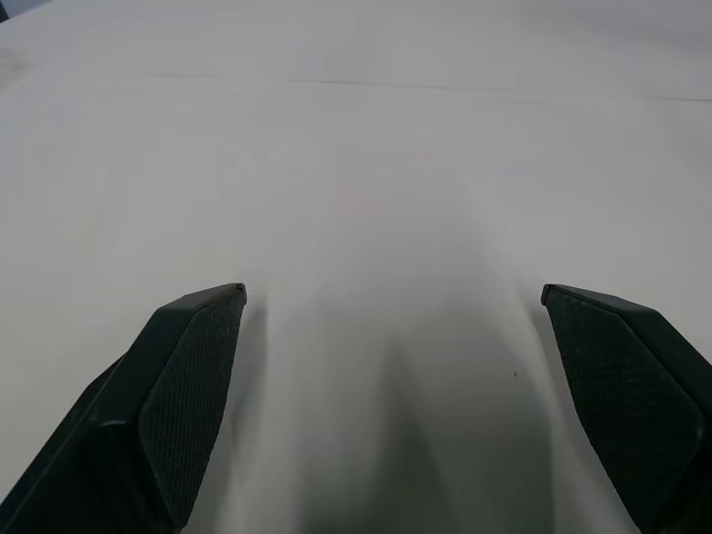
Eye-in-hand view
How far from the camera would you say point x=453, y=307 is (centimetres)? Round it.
Roughly 12 centimetres.
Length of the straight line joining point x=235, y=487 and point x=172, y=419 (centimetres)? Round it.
Roughly 3 centimetres.
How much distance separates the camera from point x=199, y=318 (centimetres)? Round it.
Roughly 7 centimetres.
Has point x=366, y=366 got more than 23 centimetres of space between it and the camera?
No.
